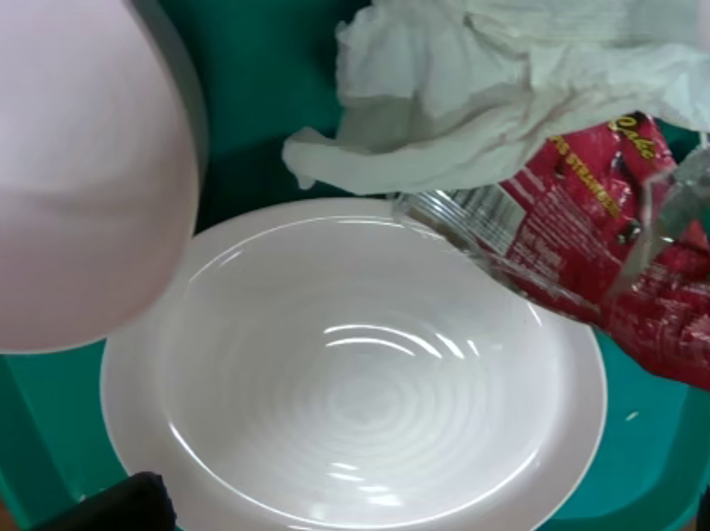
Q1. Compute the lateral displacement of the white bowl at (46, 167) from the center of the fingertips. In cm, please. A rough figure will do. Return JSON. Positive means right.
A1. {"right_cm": -12}

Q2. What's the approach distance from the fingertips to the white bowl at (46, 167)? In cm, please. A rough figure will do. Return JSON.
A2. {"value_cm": 10}

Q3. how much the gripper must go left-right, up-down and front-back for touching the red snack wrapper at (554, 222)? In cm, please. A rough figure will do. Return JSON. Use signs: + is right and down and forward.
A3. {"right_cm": 4, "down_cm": -2, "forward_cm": 10}

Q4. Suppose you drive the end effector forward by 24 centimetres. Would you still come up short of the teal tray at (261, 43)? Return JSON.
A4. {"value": false}

